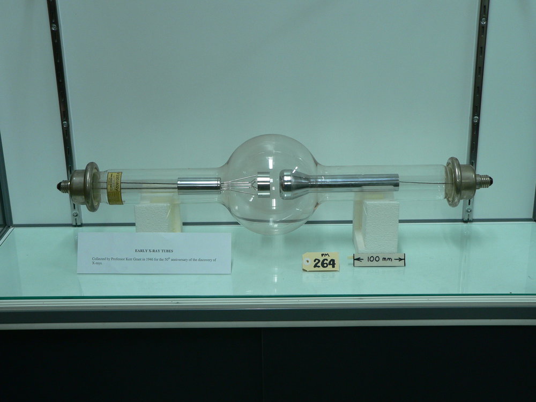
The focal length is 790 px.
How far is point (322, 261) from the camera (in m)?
1.537
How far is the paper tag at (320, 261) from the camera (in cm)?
153.9
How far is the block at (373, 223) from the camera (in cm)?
159.8
